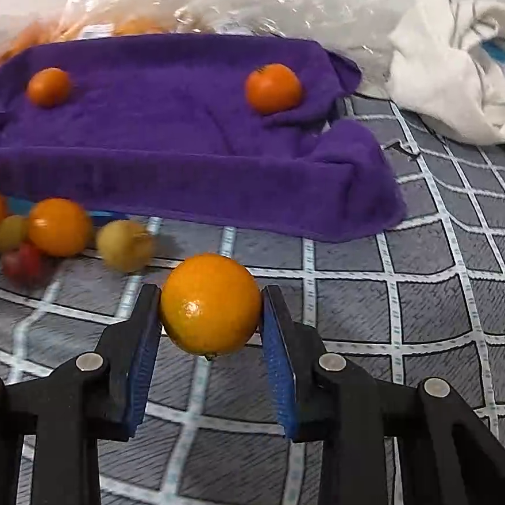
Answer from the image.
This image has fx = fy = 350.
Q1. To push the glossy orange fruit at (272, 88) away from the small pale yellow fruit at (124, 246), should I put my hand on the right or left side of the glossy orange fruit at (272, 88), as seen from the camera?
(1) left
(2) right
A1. 1

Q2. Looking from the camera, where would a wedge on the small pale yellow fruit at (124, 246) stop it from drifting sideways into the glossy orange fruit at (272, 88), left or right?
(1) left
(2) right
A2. 2

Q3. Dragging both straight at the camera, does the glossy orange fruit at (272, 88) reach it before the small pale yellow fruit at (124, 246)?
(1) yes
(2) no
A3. 2

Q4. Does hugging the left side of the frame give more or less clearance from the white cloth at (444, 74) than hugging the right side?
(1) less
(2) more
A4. 2

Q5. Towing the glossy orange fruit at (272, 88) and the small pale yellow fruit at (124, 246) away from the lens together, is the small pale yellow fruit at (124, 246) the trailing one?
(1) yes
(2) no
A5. 1

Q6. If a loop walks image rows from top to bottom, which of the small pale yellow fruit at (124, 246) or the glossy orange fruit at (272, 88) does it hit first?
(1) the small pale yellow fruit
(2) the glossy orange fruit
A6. 2

